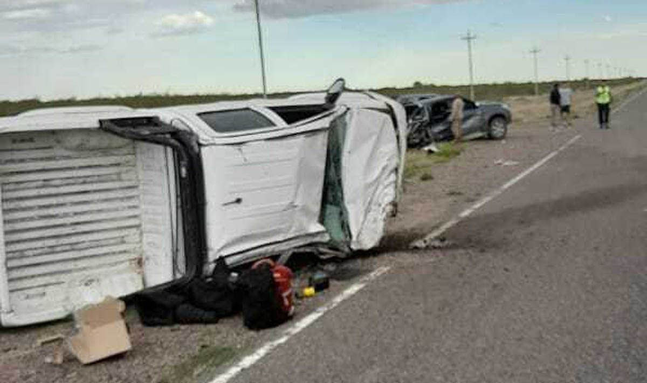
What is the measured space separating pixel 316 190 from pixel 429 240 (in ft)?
5.98

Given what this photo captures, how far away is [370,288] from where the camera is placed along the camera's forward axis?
283 inches

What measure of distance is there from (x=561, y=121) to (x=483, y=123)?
29.8 ft

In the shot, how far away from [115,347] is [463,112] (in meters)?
22.6

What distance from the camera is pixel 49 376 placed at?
5488mm

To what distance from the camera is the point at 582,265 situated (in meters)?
7.66

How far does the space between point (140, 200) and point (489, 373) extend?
12.0ft

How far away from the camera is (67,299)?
6.89 meters

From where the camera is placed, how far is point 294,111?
855 centimetres

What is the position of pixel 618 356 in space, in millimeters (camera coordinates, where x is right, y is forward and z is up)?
(1723, 4996, -966)

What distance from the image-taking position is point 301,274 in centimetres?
800

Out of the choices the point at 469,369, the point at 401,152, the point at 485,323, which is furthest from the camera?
the point at 401,152

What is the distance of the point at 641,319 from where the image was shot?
5766 millimetres

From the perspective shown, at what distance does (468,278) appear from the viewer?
736 centimetres

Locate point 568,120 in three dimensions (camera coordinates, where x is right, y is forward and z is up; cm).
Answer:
(1012, 3538, 296)

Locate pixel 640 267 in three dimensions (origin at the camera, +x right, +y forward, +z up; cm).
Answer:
(275, 743, -66)

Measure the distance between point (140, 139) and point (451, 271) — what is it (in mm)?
2972

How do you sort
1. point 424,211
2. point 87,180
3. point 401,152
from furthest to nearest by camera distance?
point 424,211 > point 401,152 > point 87,180

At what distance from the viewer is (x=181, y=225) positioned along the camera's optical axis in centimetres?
708

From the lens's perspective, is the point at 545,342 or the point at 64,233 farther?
the point at 64,233

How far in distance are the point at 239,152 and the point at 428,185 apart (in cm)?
881

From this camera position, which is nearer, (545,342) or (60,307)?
(545,342)

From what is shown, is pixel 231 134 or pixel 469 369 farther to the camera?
pixel 231 134
